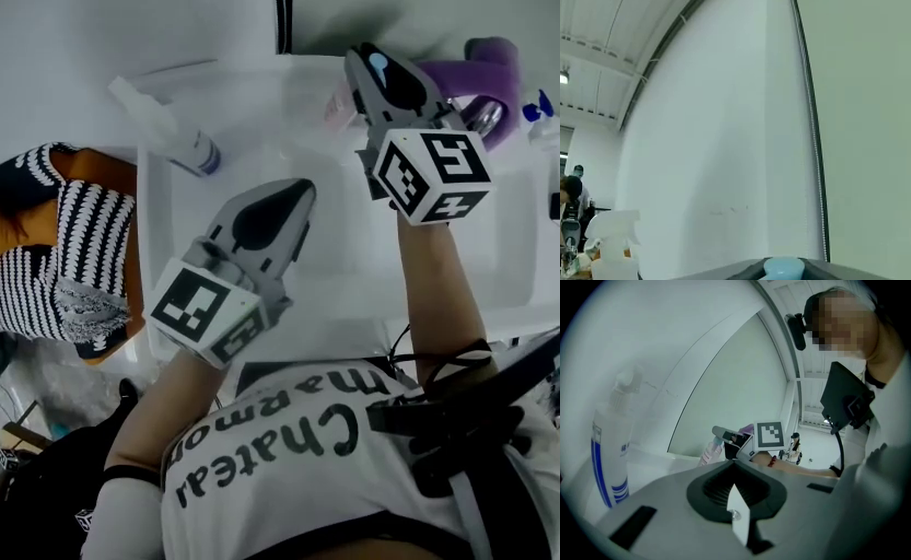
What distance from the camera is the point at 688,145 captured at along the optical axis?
48.6 cm

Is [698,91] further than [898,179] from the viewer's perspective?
Yes

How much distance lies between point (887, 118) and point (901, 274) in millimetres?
317

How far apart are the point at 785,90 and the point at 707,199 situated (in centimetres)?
28.3

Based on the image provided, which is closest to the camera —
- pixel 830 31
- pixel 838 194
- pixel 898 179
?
pixel 898 179

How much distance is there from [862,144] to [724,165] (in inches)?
11.29

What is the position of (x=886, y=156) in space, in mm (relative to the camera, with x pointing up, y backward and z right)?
(-19, -234, 283)

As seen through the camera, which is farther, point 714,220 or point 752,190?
point 714,220

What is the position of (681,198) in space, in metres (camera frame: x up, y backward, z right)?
(-0.151, -0.444, -0.152)

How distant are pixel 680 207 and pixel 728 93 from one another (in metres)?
0.316

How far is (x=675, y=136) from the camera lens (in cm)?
60.0

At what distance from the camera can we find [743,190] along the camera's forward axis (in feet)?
0.866

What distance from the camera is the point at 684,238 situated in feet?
1.266

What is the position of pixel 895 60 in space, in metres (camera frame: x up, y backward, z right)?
(0.214, -0.267, 0.347)

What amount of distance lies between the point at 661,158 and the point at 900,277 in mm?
818

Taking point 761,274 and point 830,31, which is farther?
point 830,31

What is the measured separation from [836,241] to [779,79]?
368mm

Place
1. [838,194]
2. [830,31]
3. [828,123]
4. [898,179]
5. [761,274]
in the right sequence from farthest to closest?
1. [830,31]
2. [828,123]
3. [838,194]
4. [898,179]
5. [761,274]

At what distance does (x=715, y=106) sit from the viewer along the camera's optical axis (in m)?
0.425

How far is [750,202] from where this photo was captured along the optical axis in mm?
243

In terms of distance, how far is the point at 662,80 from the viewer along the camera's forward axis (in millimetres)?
1237

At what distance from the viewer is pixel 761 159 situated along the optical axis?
0.252 meters

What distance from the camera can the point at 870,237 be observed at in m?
0.205
